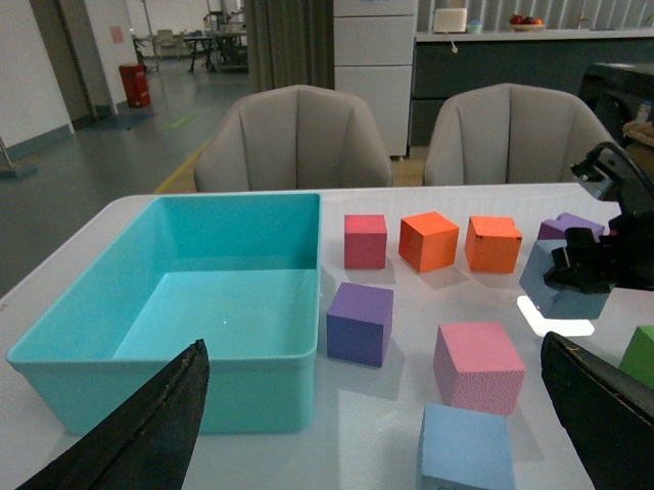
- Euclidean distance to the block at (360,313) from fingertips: 11.9in
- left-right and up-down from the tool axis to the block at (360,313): 1.0in right; 7.2in down
